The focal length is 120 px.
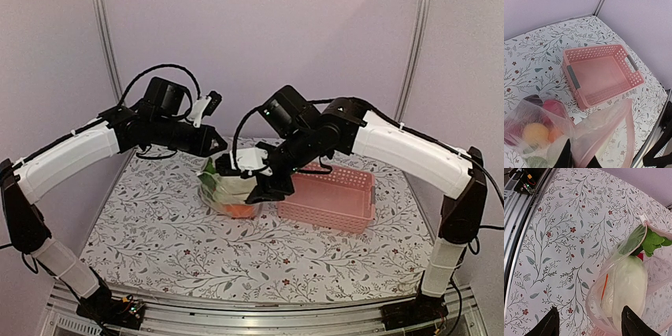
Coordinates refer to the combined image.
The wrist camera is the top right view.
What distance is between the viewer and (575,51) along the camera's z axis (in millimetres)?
410

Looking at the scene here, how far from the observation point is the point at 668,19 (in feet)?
1.562

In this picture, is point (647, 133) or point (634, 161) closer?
point (634, 161)

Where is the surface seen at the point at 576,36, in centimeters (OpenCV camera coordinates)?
(-5.5, -23.2, 55.4)

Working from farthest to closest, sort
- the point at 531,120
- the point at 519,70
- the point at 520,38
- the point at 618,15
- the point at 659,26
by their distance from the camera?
the point at 618,15
the point at 659,26
the point at 520,38
the point at 519,70
the point at 531,120

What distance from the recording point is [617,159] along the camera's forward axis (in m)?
0.364

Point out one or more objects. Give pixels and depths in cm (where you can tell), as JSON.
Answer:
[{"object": "bag", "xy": [581, 129]}, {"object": "yellow ball", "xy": [535, 133], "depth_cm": 29.3}, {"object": "red ball", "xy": [553, 106], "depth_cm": 36.5}]

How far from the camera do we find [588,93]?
0.435 metres

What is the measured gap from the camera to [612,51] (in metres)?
0.537

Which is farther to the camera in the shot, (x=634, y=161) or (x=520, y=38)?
(x=520, y=38)

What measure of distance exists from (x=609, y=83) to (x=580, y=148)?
42.7 centimetres

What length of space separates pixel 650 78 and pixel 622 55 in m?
0.242

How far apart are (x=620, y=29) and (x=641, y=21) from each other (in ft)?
0.529

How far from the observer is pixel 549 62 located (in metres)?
0.436

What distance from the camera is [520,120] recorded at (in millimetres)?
319

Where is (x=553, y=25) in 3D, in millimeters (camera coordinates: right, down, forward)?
(-169, -297, 539)

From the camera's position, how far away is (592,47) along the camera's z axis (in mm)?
436

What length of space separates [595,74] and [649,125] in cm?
33.9
